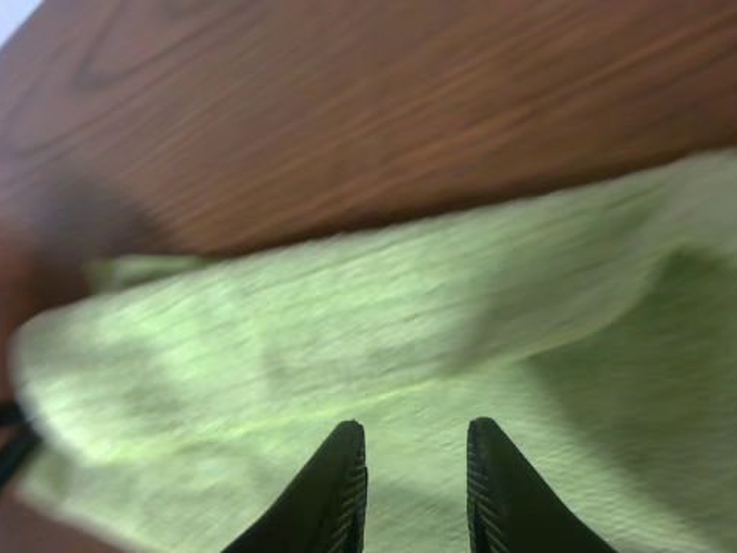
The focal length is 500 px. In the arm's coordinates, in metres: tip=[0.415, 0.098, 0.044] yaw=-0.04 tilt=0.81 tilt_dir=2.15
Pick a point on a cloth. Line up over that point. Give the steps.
Cloth: pixel (587, 314)
Where the gripper would land: (509, 432)
Offset right in the picture ≈ 0.025 m
Offset up in the picture ≈ 0.031 m
Picture right, in the arm's axes = (cos(yaw), sin(yaw)) = (cos(-0.04), sin(-0.04)) = (0.999, -0.040)
Picture up, in the arm's axes = (-sin(yaw), cos(yaw)) = (0.040, 0.999)
Move = offset right × picture right + offset up × picture up = 0.025 × (0.999, -0.040) + 0.031 × (0.040, 0.999) = (0.026, 0.030) m
Target = tip + move = (0.415, 0.098) + (0.026, 0.030) = (0.441, 0.128) m
Length of the move = √(0.026² + 0.030²) = 0.040 m
Already lined up (within 0.02 m)? 0.040 ≥ 0.02, so no
